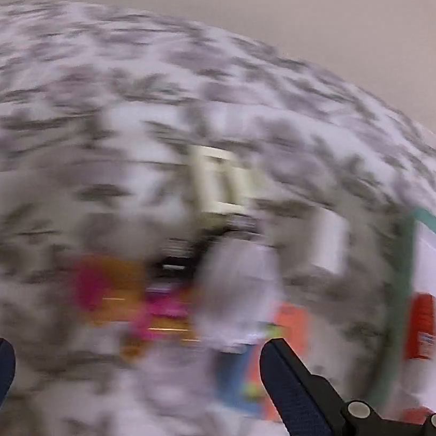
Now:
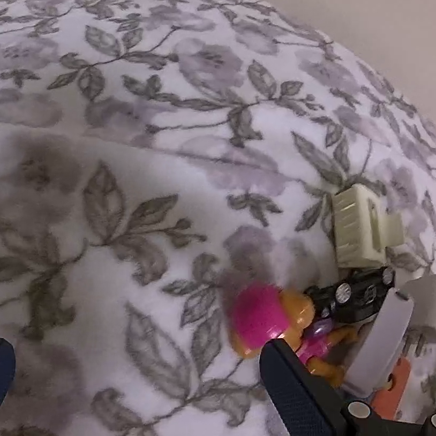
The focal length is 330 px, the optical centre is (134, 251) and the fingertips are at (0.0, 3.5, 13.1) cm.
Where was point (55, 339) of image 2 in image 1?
out of view
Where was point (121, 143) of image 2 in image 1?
out of view
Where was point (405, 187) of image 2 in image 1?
[285, 138]
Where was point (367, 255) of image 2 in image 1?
[211, 209]
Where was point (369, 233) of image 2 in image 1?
[212, 189]
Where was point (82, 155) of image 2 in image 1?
out of view
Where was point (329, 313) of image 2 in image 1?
[166, 272]
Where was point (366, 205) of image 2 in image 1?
[206, 165]
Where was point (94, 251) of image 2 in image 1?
out of view
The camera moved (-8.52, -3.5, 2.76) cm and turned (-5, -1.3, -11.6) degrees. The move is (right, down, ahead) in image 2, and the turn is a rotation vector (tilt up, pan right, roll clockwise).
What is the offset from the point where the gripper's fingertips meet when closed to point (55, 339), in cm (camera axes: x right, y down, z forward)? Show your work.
Match in image 1: out of view, so can't triangulate
Estimated depth ≈ 17.1 cm
Right of the camera ≈ -4.3 cm
Down from the camera ≈ 4.8 cm
Offset = (right, down, depth) - fingertips = (-4.3, 4.8, 17.1) - (0.0, 3.5, 13.1) = (-4.3, 1.3, 4.0) cm
Between the fingers? no
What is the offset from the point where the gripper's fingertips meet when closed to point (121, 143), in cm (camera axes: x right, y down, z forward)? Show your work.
Match in image 1: out of view, so can't triangulate
Estimated depth ≈ 20.3 cm
Right of the camera ≈ -0.9 cm
Down from the camera ≈ -6.9 cm
Offset = (right, down, depth) - fingertips = (-0.9, -6.9, 20.3) - (0.0, 3.5, 13.1) = (-0.9, -10.4, 7.2) cm
Between the fingers? no
